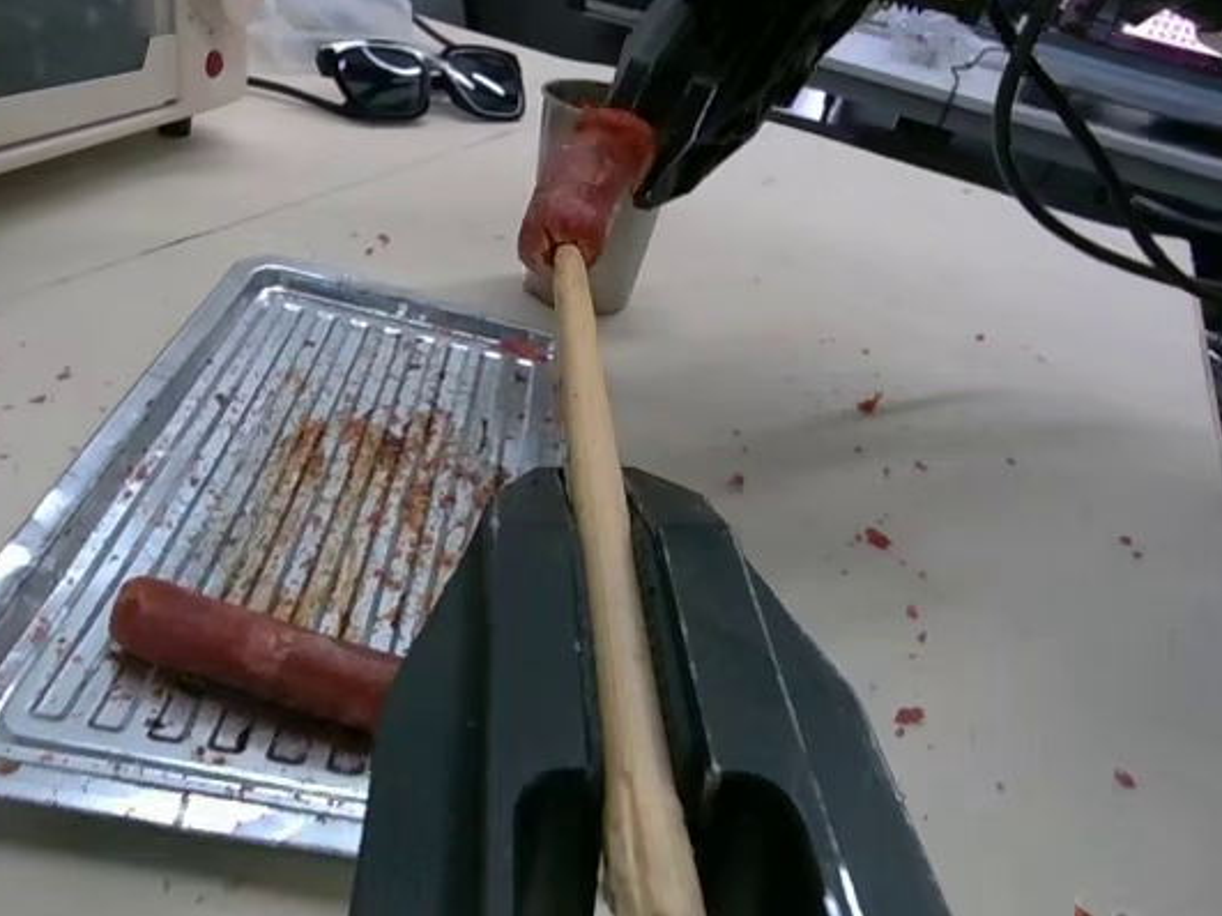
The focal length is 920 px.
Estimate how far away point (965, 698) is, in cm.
25.2
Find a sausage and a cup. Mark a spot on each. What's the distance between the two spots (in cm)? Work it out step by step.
Sausage: pixel (178, 629), depth ≈ 19.5 cm
Cup: pixel (617, 272), depth ≈ 39.9 cm
Difference in the image plane ≈ 16.3 cm
Depth difference = 39.9 - 19.5 = 20.4 cm
Total distance = √(difference in the image plane² + depth difference²) = √(16.3² + 20.4²) = 26.1 cm
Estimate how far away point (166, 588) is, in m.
0.201
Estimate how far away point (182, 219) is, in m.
0.416
